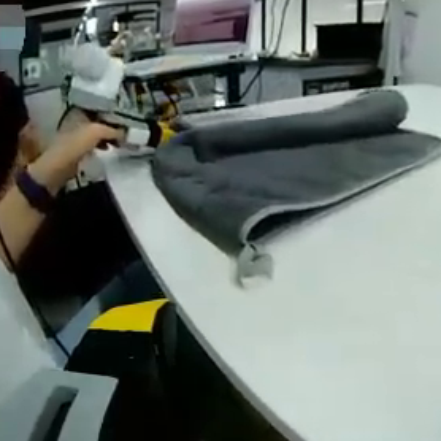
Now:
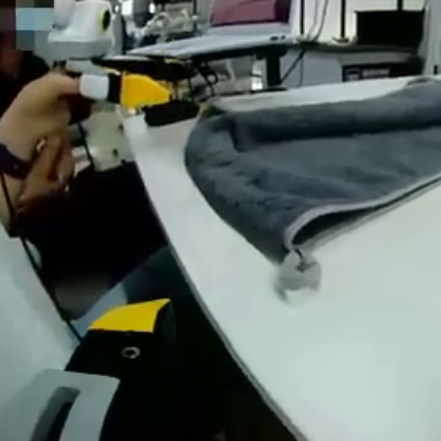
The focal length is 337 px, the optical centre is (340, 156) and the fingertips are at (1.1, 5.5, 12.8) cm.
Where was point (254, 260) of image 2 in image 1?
[215, 257]
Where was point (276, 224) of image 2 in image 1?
[233, 223]
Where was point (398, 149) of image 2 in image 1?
[348, 156]
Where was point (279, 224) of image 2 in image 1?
[235, 223]
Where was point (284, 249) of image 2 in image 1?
[240, 244]
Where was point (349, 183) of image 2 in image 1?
[302, 187]
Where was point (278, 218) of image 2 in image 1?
[234, 218]
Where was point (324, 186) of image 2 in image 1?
[278, 190]
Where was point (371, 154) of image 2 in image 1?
[323, 161]
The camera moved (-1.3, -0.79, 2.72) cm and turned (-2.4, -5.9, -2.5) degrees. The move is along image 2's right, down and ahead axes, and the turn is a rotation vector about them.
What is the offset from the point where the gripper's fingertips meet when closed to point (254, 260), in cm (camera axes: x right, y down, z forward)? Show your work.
Match in image 1: (215, 257)
Lens distortion: too large to triangulate
Depth ≈ 20.5 cm
Right of the camera ≈ -5.5 cm
Down from the camera ≈ 6.7 cm
Offset = (right, down, depth) − fingertips = (-5.5, 6.7, 20.5) − (1.1, 5.5, 12.8) = (-6.6, 1.2, 7.7) cm
Between the fingers? no
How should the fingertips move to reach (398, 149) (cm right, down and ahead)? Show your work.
Match in image 1: (348, 156)
Lens distortion: too large to triangulate
Depth ≈ 36.9 cm
Right of the camera ≈ 6.5 cm
Down from the camera ≈ -0.7 cm
Offset = (right, down, depth) − fingertips = (6.5, -0.7, 36.9) − (1.1, 5.5, 12.8) = (5.4, -6.2, 24.1) cm
Between the fingers? no
